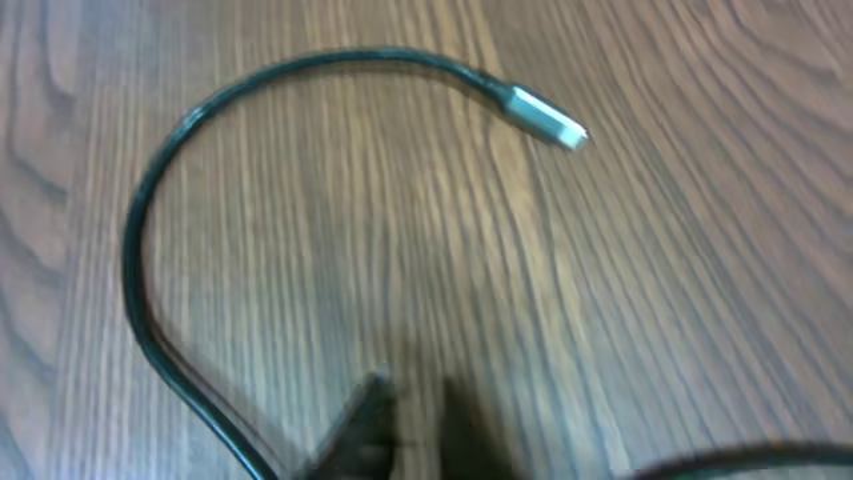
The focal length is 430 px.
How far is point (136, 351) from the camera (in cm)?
13.3
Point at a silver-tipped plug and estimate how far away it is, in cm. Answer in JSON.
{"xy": [528, 108], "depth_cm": 15.0}
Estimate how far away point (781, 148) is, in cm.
15.0
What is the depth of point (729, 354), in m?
0.13
